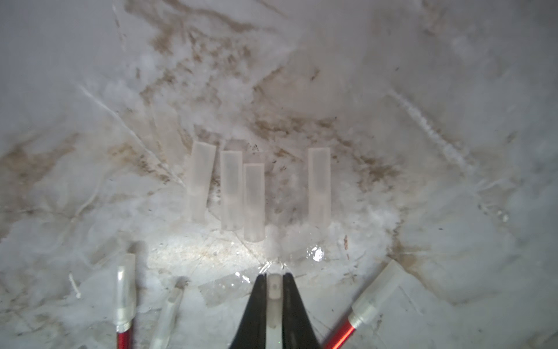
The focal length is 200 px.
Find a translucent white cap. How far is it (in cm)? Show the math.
Pixel: (125, 290)
Endpoints: (124, 331), (126, 253)
Size in the image = √((126 - 124)² + (331 - 253)²) = 78 px
Physical size ≈ 5.2 cm
Distance from the camera = focal length × physical size / size in the image = 200 × 5.2 / 78 = 13.3 cm
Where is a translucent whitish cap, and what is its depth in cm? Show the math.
Pixel: (367, 304)
Endpoints: (351, 325), (400, 265)
Size in the image = √((400 - 351)² + (325 - 265)²) = 77 px
Physical size ≈ 4.8 cm
Distance from the camera = focal length × physical size / size in the image = 200 × 4.8 / 77 = 12.5 cm
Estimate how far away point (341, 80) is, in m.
0.10
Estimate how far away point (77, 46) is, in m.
0.10
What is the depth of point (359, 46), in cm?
9.7
